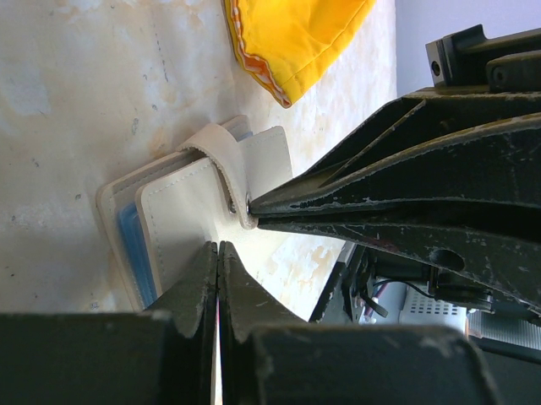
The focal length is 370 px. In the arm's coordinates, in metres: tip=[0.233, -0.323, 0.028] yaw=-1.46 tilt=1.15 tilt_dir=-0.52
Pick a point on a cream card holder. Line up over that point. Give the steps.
Cream card holder: pixel (183, 198)
Where the gripper would land: (217, 249)
Error right in the image: about -0.018 m
Error up in the image: about 0.021 m
Image right, in the arm's axes = (cos(yaw), sin(yaw)) = (cos(-1.46), sin(-1.46)) = (0.111, -0.994)
Image up, in the arm's axes = (-sin(yaw), cos(yaw)) = (0.994, 0.111)
Move = error right * image right + error up * image up = -0.018 * (0.111, -0.994) + 0.021 * (0.994, 0.111) = (0.019, 0.020) m
Goal = tip + move = (0.233, -0.323) + (0.019, 0.020) = (0.252, -0.303) m
Length of the move = sqrt(0.019^2 + 0.020^2) = 0.028 m
Lined up already (within 0.02 m)? 0.028 >= 0.02, so no
